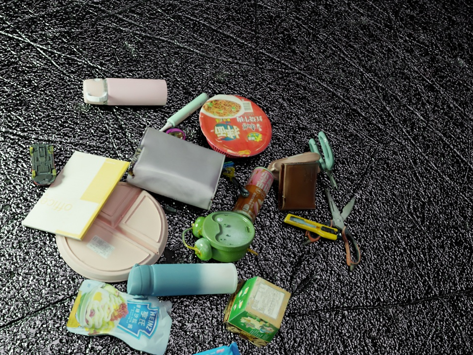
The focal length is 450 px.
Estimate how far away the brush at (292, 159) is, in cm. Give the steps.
Edges: (272, 175), (318, 153)
Real size across the line of sight: about 12.9 cm
Apparent size = sqrt((318 - 272)^2 + (175 - 153)^2) = 51 px
Distance = focal length * real size / apparent size = 450 * 12.9 / 51 = 113.8 cm
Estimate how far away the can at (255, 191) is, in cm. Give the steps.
Edges: (267, 168), (243, 214)
Real size across the line of sight: about 12.3 cm
Apparent size = sqrt((267 - 243)^2 + (214 - 168)^2) = 52 px
Distance = focal length * real size / apparent size = 450 * 12.3 / 52 = 106.4 cm
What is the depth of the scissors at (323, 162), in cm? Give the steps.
Edges: (313, 138), (335, 189)
Real size across the line of sight: about 14.3 cm
Apparent size = sqrt((335 - 313)^2 + (189 - 138)^2) = 56 px
Distance = focal length * real size / apparent size = 450 * 14.3 / 56 = 114.9 cm
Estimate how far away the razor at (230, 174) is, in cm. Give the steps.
Edges: (226, 162), (244, 197)
Real size across the line of sight: about 9.5 cm
Apparent size = sqrt((244 - 226)^2 + (197 - 162)^2) = 39 px
Distance = focal length * real size / apparent size = 450 * 9.5 / 39 = 109.6 cm
